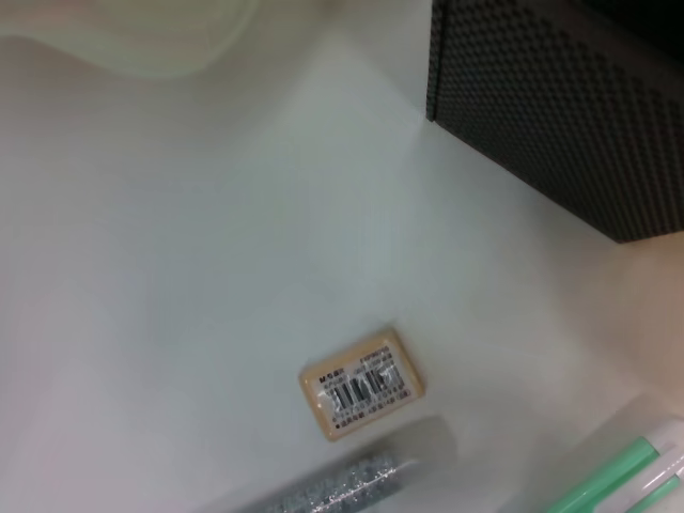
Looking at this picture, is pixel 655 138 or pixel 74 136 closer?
pixel 655 138

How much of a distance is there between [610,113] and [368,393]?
0.343ft

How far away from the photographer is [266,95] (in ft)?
0.69

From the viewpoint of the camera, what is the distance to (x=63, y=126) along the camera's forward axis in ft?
0.70

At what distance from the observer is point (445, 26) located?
5.11 inches

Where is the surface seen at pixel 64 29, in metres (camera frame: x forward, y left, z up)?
(0.159, 0.069, 0.056)

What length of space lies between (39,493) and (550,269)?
0.17 meters

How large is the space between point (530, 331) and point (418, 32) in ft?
0.33

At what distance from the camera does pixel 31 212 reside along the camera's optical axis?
0.21 meters

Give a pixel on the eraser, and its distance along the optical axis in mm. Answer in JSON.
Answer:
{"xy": [357, 384], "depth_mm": 189}

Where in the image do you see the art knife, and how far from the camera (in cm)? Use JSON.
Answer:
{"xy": [330, 494], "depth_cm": 18.9}

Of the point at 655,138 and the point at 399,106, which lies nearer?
the point at 655,138

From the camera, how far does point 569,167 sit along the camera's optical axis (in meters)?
0.16

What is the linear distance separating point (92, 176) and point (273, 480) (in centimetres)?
11.3

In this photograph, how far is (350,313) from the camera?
0.20 m

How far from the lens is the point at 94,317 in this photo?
210mm

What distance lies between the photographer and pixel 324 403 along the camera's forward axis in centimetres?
18.9

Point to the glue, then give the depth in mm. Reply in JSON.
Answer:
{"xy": [620, 480], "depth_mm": 184}

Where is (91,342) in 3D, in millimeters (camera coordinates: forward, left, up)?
(209, 83, -27)
